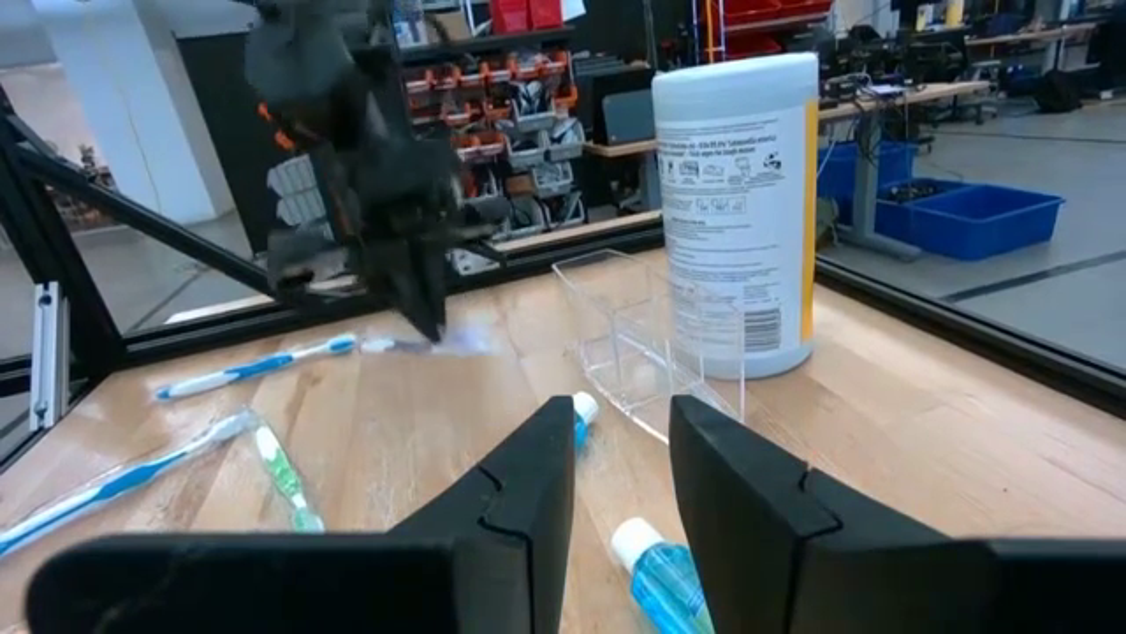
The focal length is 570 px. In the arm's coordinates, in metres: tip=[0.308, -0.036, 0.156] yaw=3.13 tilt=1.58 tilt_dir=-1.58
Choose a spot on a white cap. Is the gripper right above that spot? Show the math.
White cap: pixel (636, 538)
Where the gripper would land: below the image
Offset right in the image ≈ 0.000 m
Offset up in the image ≈ 0.124 m
Image right, in the arm's axes = (cos(yaw), sin(yaw)) = (cos(3.13), sin(3.13)) = (-1.000, 0.012)
Image up, in the arm's axes = (-sin(yaw), cos(yaw)) = (-0.012, -1.000)
Move = offset right · image right + offset up · image up = 0.000 · (-1.000, 0.012) + 0.124 · (-0.012, -1.000) = (-0.001, -0.124) m
New position = tip + move = (0.308, -0.036) + (-0.001, -0.124) = (0.307, -0.160) m
Length of the move = √((-0.001)² + (-0.124)²) = 0.124 m
Lined up (within 0.02 m)? 0.124 ≥ 0.02, so no
